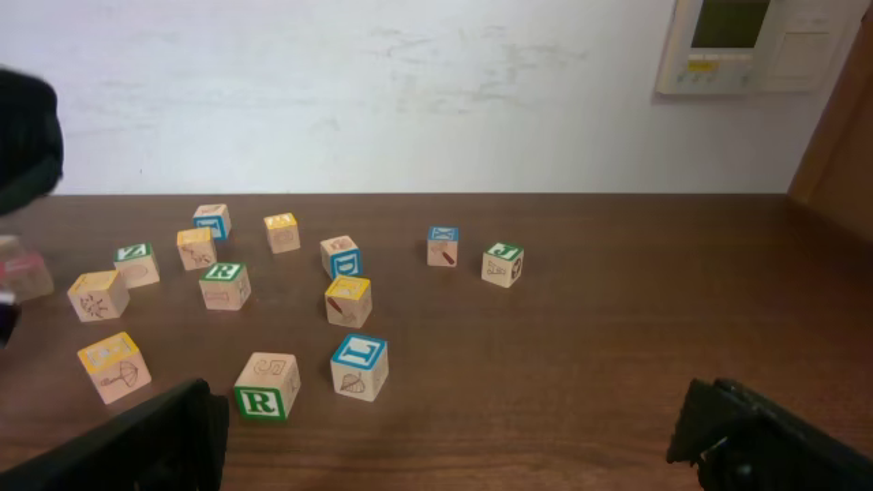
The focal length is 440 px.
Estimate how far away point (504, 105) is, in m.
0.578
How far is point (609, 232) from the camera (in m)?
0.539
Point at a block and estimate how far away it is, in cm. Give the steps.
Pixel: (113, 362)
Endpoints: (102, 340), (128, 393)
Apparent size = √((128 - 102)² + (393 - 340)²) = 59 px
Actual size ≈ 4.1 cm
Depth = focal length × actual size / apparent size = 440 × 4.1 / 59 = 30.6 cm
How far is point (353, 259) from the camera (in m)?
0.434
